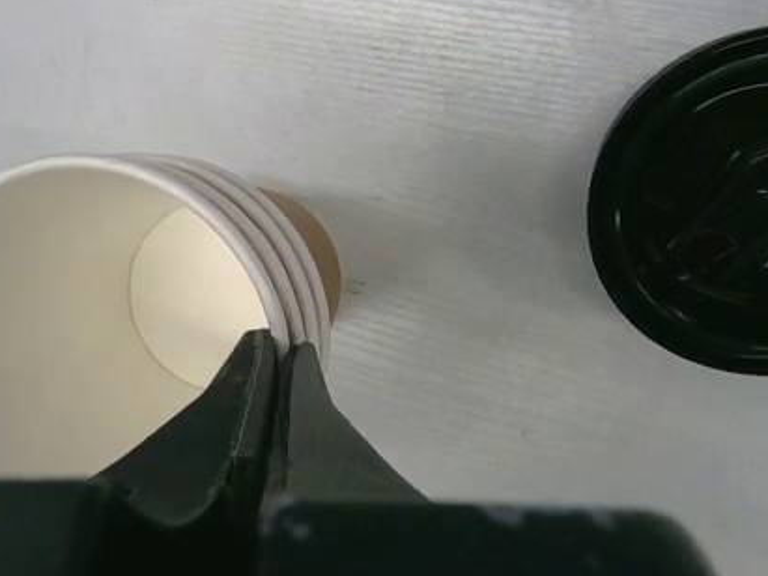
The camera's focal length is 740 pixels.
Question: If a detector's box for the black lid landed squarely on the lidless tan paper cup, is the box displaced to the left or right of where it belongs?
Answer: Left

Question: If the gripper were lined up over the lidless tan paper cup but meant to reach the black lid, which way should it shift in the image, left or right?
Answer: Right

